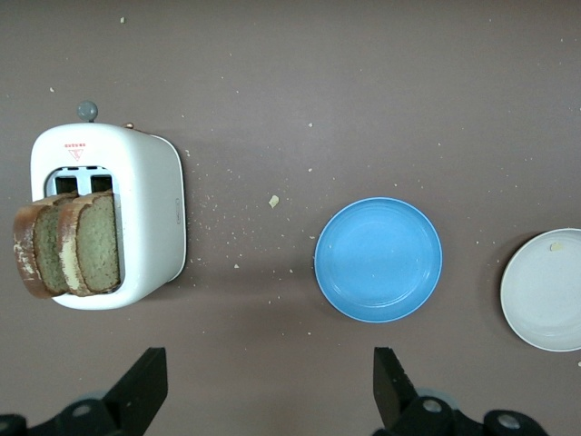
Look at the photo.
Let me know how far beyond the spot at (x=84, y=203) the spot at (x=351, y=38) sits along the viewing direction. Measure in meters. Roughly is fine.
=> 0.18 metres.
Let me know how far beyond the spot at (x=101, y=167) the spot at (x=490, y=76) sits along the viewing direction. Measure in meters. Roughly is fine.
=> 0.13 metres.
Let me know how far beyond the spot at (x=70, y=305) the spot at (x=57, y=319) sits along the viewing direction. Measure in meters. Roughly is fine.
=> 0.17 metres.
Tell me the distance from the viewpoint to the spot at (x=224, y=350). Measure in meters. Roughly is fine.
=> 0.59 metres.
